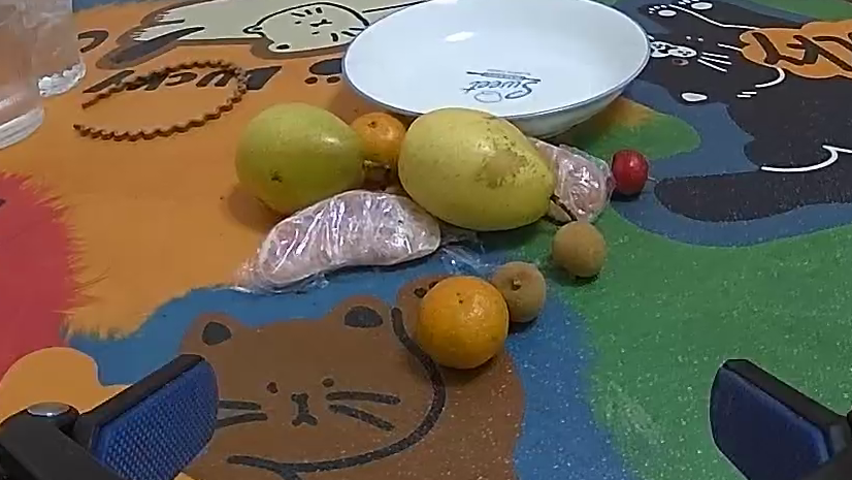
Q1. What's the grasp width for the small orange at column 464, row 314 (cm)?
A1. 4 cm

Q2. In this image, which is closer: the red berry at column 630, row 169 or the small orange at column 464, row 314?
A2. The small orange

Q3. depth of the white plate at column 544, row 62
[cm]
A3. 56 cm

